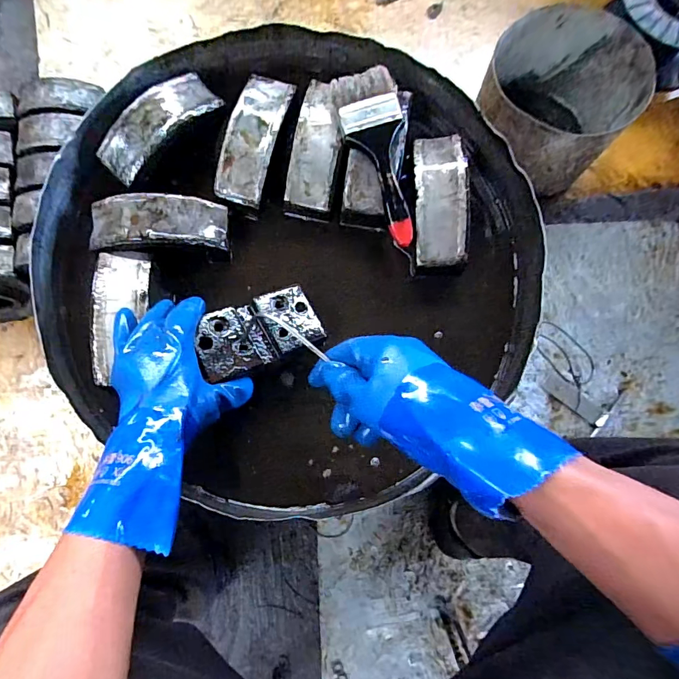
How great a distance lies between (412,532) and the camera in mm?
770

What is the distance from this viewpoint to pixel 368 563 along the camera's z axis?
747 millimetres

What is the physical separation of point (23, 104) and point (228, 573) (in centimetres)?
93.6

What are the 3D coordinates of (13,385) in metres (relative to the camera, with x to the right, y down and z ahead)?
(-0.685, 0.099, 0.811)

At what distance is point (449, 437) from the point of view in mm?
276

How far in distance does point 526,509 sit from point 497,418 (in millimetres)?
68

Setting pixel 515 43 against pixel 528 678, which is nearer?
pixel 528 678

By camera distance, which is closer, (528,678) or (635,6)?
(528,678)

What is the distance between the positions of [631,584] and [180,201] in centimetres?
53.3

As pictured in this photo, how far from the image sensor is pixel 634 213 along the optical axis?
0.976m

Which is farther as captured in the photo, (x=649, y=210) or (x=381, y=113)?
(x=649, y=210)

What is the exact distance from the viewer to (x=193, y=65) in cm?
54.9

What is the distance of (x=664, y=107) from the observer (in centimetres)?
106.1

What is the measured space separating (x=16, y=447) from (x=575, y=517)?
970 mm

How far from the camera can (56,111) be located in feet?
2.512

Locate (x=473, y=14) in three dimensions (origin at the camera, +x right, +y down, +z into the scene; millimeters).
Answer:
(293, -718, 1074)

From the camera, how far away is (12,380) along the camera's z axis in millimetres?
814

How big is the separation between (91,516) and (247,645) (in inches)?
23.46

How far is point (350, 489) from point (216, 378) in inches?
8.00

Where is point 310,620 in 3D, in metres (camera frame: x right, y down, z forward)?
(-0.055, 0.527, 0.711)

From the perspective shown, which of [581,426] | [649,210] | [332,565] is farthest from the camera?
[649,210]

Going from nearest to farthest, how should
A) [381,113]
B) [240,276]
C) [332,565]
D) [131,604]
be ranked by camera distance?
[131,604] → [381,113] → [240,276] → [332,565]

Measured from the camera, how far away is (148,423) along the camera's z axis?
0.344 m
